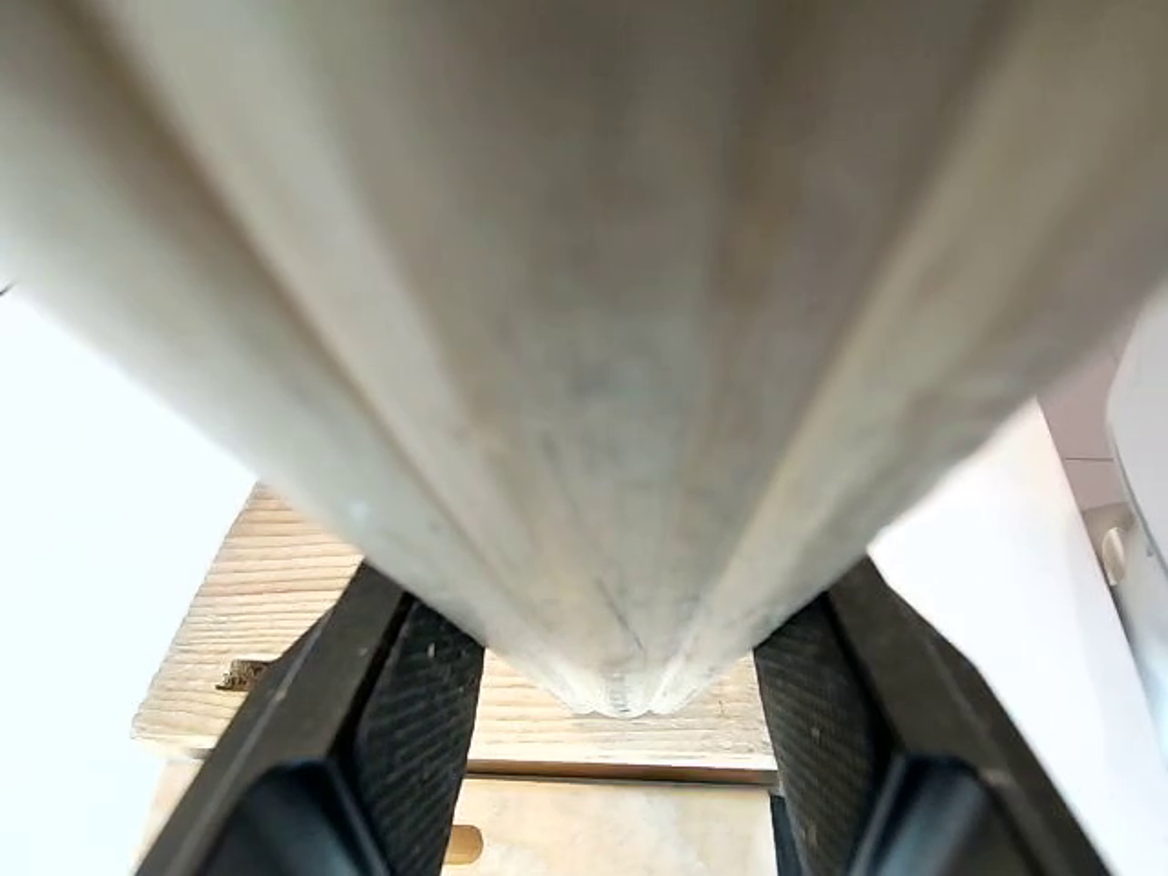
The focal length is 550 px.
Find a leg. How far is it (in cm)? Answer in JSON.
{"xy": [603, 311], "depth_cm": 3.9}
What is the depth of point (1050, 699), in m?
0.20
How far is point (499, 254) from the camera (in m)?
0.04
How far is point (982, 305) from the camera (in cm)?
4.1
